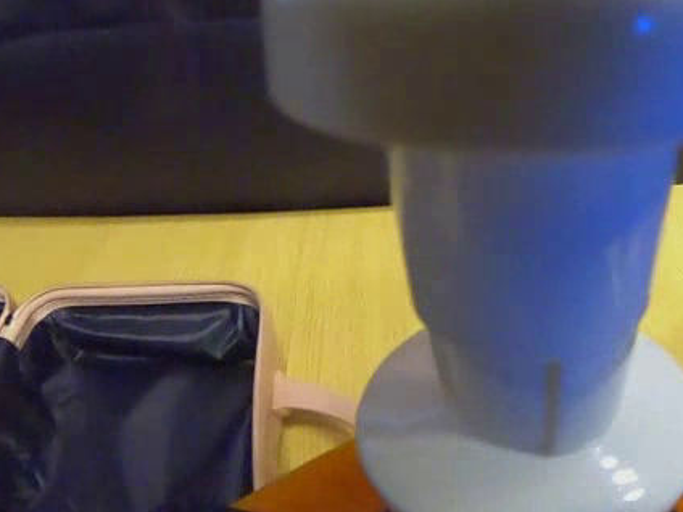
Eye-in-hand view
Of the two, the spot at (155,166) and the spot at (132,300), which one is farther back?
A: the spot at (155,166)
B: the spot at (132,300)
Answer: A: the spot at (155,166)
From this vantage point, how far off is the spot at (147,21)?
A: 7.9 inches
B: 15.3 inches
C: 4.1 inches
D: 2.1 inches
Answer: B: 15.3 inches
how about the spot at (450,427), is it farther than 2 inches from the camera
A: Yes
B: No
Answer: A: Yes
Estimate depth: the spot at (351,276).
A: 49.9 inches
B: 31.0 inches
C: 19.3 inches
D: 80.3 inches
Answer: C: 19.3 inches
